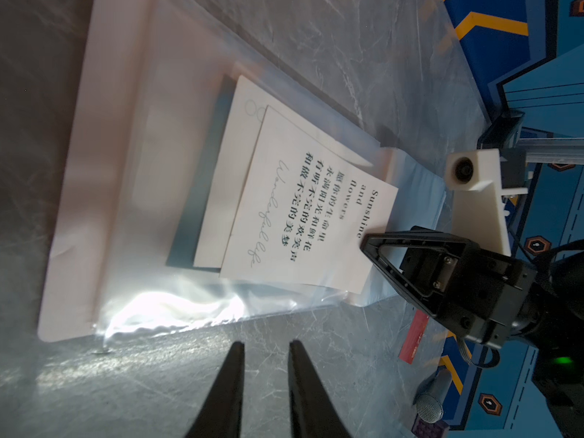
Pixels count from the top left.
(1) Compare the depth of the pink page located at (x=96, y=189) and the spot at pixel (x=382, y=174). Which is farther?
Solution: The spot at pixel (x=382, y=174).
